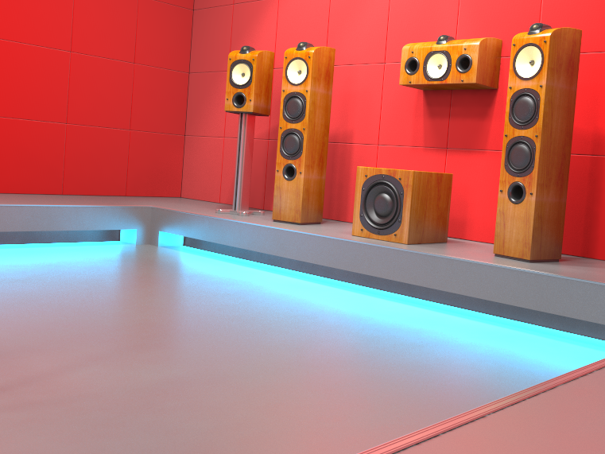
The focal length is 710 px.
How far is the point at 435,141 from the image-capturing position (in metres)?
4.00

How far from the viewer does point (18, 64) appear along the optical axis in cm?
470

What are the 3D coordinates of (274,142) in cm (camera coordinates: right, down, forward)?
(-19, -59, 495)

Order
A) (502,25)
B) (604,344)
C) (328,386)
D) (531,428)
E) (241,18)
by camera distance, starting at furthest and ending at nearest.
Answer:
(241,18), (502,25), (604,344), (328,386), (531,428)

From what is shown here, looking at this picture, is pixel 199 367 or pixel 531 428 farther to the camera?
pixel 199 367

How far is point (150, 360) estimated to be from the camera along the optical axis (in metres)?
2.09

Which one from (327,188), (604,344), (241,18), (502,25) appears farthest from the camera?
(241,18)

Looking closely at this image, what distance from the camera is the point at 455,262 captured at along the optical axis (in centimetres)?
300

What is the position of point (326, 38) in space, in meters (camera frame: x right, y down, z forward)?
(0.16, -1.24, 4.59)

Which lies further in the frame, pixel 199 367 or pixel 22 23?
pixel 22 23

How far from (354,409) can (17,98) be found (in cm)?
380

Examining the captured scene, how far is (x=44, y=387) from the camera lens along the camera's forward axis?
1800 millimetres

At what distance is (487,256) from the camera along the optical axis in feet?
10.3

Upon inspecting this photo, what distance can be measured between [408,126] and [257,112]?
0.95m

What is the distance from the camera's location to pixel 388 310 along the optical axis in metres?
3.04

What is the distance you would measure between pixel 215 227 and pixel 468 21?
6.08 ft

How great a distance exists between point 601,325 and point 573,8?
1.62 meters

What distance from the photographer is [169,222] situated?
4.48m

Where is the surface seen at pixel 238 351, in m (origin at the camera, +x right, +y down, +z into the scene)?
(-0.20, 0.39, 2.24)

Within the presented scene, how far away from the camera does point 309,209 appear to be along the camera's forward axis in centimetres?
409

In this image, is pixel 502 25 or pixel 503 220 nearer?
pixel 503 220

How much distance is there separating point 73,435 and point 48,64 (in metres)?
3.87

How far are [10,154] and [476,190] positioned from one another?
9.98 ft
